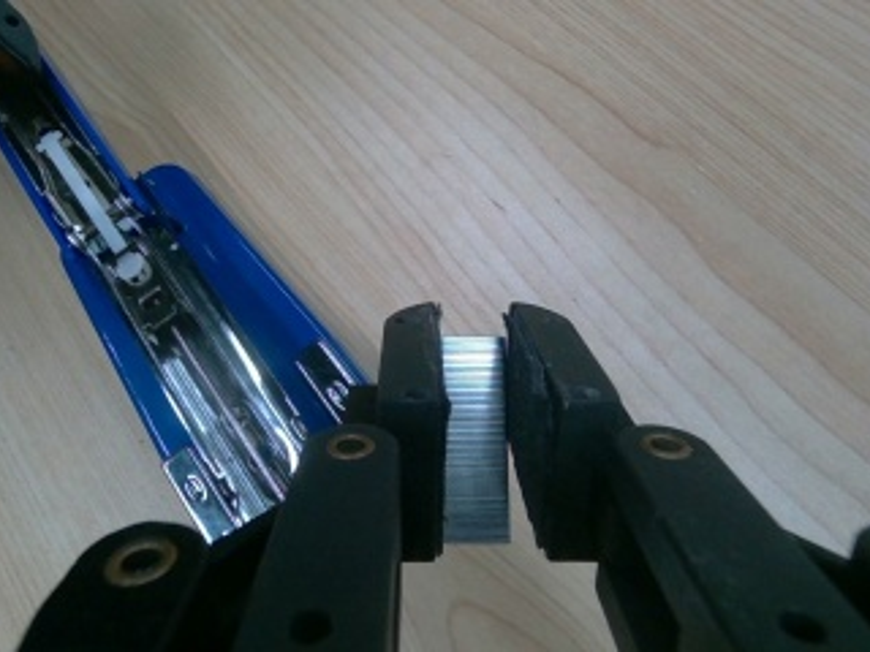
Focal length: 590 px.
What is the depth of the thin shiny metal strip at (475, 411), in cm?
9.3
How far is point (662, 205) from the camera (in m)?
0.17
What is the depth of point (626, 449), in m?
0.07
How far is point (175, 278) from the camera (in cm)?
15.3
